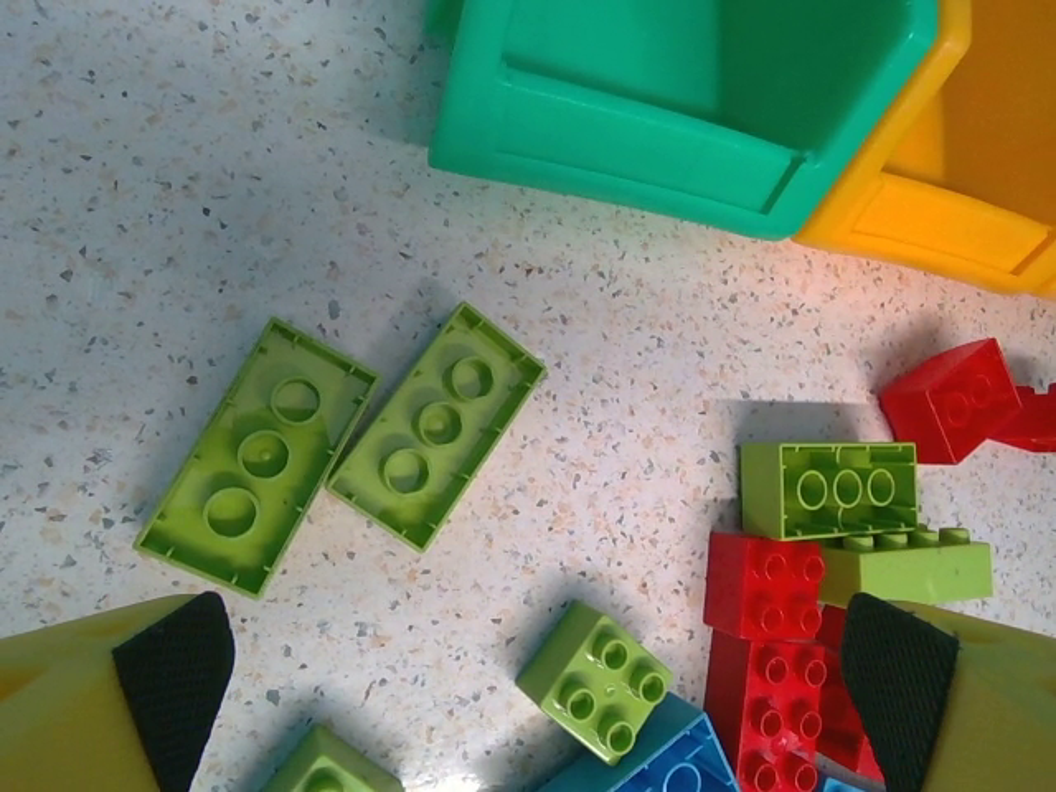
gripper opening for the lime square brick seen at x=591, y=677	3.6 centimetres
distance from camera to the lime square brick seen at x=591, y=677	18.2 centimetres
